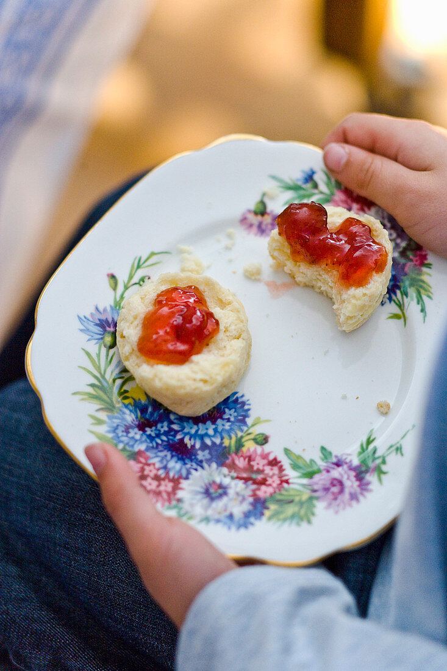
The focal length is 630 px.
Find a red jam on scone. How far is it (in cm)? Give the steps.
Pixel: (332, 245)
Edge pixels: (279, 215), (382, 269)
Size in pixels = sqrt((382 - 279)^2 + (269 - 215)^2) = 116 px
Physical size ≈ 4.5 cm
Depth = focal length * physical size / size in pixels = 630 * 4.5 / 116 = 24.4 cm
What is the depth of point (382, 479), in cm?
22.6
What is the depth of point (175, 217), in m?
0.266
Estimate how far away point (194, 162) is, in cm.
26.8
